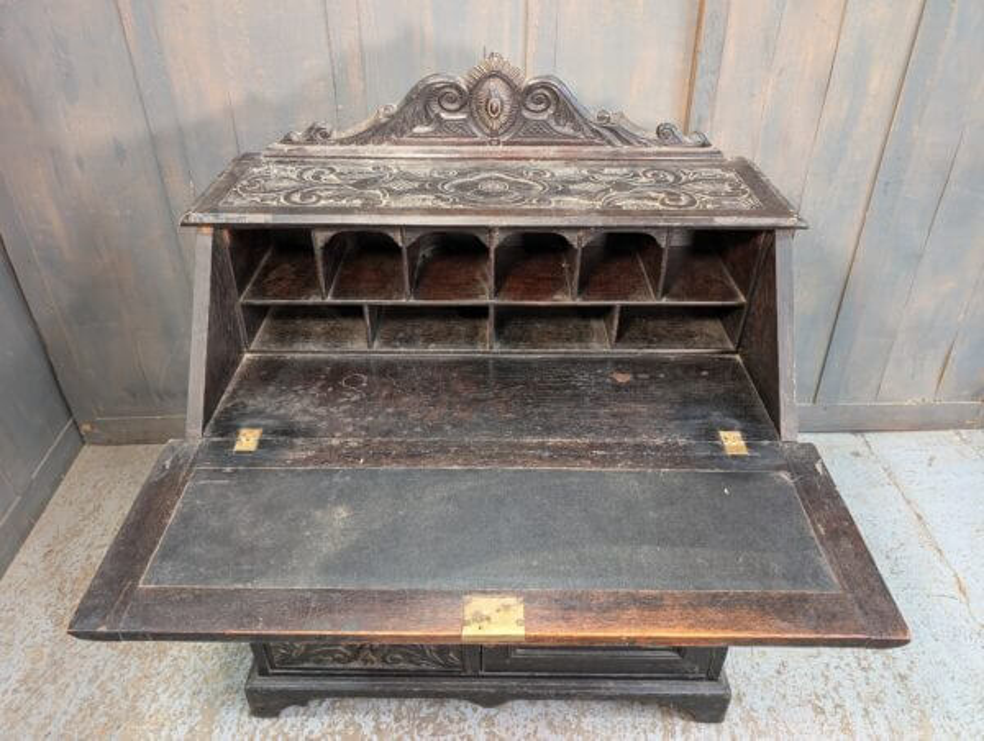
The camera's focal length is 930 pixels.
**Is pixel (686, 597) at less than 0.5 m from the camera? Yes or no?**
No.

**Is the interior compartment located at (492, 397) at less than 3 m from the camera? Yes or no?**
Yes.

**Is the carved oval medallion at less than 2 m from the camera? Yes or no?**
Yes.

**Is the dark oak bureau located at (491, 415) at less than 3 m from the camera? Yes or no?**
Yes.

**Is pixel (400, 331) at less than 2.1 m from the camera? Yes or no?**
Yes.

